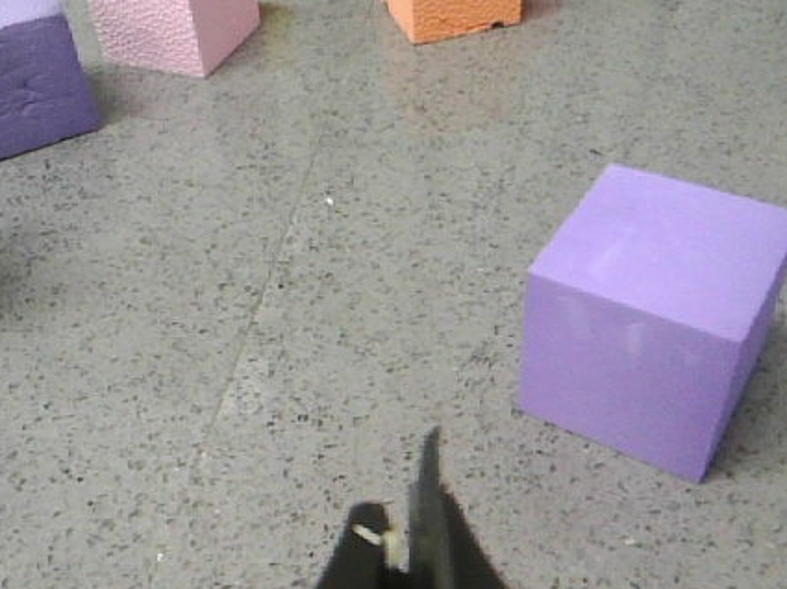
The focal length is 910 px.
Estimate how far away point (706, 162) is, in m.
0.387
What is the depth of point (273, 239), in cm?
36.4
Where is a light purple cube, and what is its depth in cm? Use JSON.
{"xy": [654, 313], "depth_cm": 23.8}
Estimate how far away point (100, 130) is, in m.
0.430
